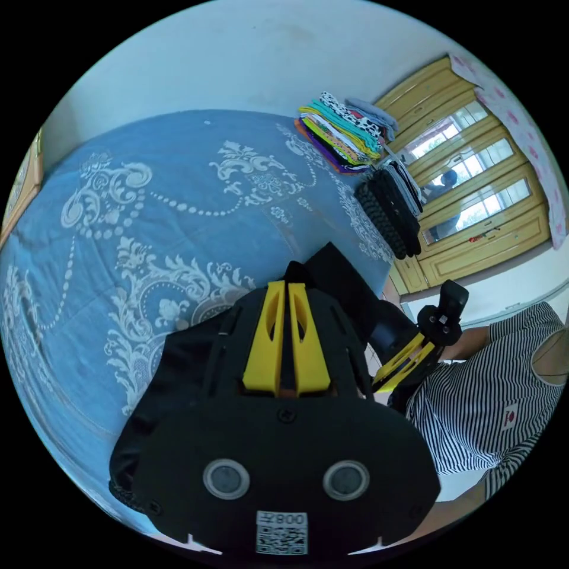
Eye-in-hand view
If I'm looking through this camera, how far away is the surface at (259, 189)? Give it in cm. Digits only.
51.8
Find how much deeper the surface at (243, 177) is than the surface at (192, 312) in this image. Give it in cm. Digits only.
16.5
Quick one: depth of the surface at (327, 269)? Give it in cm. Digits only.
53.2
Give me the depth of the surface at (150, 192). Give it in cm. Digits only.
32.3
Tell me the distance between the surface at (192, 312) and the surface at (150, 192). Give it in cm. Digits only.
36.4
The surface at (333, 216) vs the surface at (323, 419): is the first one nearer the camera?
no
